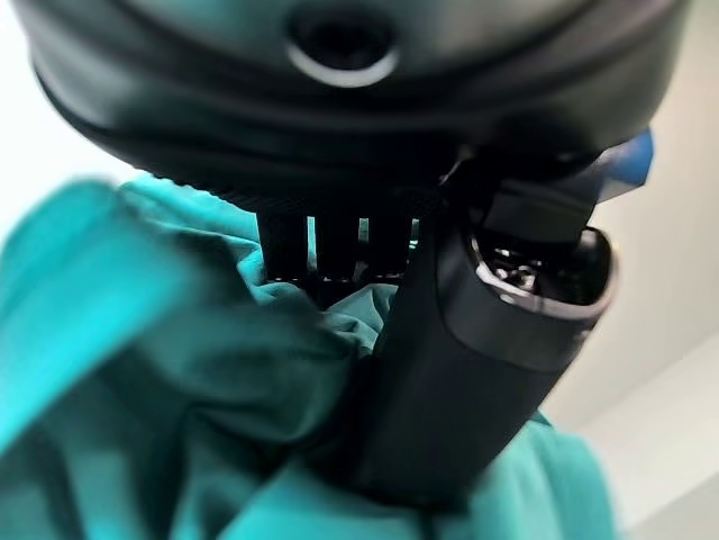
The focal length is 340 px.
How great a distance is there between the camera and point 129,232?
86 millimetres

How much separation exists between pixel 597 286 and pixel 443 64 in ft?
0.15

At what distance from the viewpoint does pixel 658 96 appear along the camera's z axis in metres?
0.05

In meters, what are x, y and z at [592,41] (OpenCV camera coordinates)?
(0.026, -0.029, 0.040)

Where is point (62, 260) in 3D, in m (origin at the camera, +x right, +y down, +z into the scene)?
(-0.077, -0.006, 0.084)

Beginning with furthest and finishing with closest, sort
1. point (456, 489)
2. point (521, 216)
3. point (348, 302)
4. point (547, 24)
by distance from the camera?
point (348, 302) → point (456, 489) → point (521, 216) → point (547, 24)

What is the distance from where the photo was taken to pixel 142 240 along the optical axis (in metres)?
0.09

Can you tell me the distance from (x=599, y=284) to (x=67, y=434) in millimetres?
116

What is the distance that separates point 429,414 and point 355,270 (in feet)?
0.19

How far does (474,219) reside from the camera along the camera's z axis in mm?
63

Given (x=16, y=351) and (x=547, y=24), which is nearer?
(x=547, y=24)

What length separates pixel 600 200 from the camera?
0.06 meters

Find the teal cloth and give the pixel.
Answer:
[169,405]

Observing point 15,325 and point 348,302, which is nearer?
point 15,325

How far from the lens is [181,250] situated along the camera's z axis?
0.283ft

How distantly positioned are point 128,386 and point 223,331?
0.081ft

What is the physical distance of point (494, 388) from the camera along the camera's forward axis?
65 millimetres

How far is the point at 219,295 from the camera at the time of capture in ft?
0.28
